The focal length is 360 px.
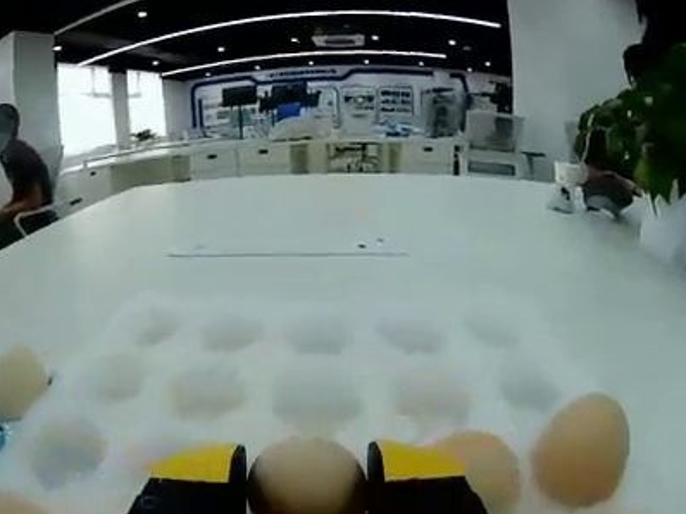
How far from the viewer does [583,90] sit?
2.403 m

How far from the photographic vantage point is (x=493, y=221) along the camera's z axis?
544mm

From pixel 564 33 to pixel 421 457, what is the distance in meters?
3.511

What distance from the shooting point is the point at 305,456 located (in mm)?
95

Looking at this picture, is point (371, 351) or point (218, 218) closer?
point (371, 351)

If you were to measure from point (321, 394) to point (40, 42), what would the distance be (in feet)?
16.777

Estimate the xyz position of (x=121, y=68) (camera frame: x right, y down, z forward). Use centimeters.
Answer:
(-394.3, -357.8, 512.7)

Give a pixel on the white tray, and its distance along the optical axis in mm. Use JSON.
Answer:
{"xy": [318, 366], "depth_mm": 179}

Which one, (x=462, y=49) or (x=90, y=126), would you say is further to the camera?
(x=462, y=49)

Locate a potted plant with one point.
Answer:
(681, 150)

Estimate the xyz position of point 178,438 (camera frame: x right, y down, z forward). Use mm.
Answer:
(-67, 75, 125)

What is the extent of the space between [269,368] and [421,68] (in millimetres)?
6862

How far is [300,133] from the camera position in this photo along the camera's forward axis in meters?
2.751

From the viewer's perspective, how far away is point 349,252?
0.420 meters

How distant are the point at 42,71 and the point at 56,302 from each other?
4722mm

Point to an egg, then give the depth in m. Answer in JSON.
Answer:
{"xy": [307, 490], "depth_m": 0.087}

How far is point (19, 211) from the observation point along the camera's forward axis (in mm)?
1341

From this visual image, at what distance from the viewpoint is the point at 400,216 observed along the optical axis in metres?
0.556

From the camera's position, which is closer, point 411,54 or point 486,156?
point 486,156

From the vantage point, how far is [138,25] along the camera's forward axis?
3.993 metres
